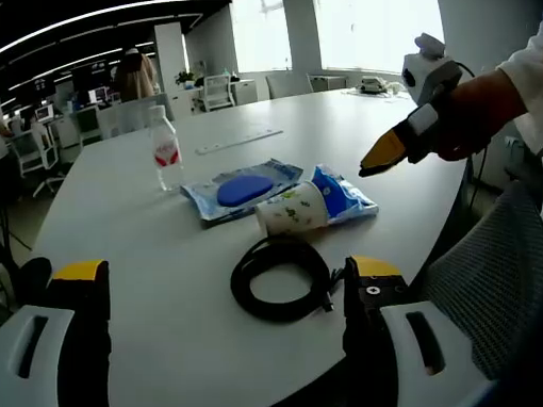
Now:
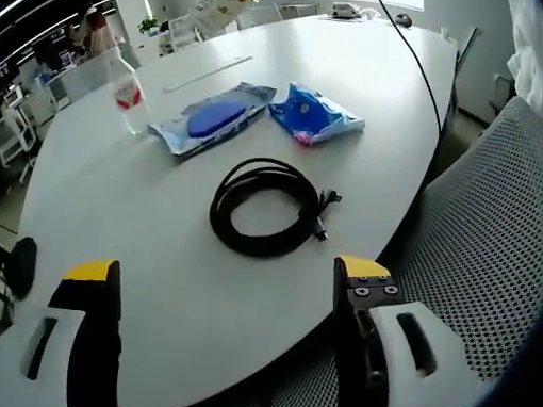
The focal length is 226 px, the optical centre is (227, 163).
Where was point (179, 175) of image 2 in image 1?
[205, 238]
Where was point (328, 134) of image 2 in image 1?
[344, 218]
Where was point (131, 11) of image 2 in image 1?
[170, 59]
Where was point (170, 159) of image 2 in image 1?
[199, 222]
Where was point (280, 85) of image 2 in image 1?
[307, 166]
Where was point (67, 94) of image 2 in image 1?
[98, 128]
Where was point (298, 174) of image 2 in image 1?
[315, 252]
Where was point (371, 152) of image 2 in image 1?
[381, 236]
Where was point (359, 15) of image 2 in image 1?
[385, 89]
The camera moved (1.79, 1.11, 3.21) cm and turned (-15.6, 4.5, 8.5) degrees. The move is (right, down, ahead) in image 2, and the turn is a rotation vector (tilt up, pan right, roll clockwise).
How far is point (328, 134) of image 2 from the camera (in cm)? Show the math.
Same point in image 1: (344, 218)
Lens distortion: too large to triangulate
Depth by eye ≈ 27.4 cm
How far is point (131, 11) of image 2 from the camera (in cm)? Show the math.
Same point in image 1: (170, 59)
Lens distortion: too large to triangulate
Depth by eye ≈ 428.5 cm
